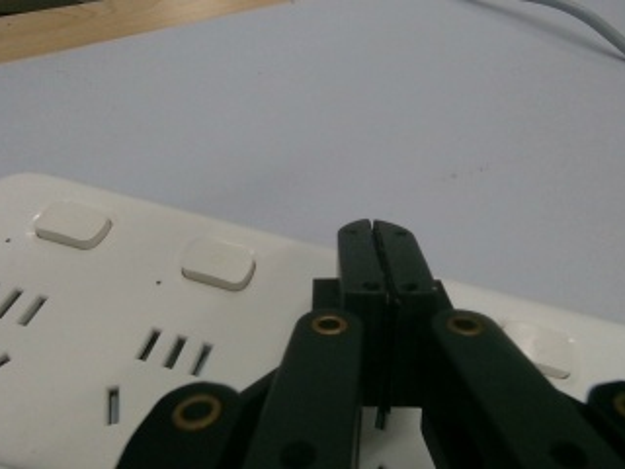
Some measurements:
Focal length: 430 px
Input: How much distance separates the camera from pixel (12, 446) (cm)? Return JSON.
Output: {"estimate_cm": 8.4}
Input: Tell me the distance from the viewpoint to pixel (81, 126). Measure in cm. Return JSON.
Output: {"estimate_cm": 18.8}
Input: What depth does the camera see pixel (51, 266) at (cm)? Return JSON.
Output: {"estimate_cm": 10.9}
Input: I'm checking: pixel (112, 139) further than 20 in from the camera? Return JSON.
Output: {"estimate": false}
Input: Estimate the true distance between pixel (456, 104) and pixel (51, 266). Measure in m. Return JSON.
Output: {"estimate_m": 0.195}
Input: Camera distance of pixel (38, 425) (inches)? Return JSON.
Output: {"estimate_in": 3.4}
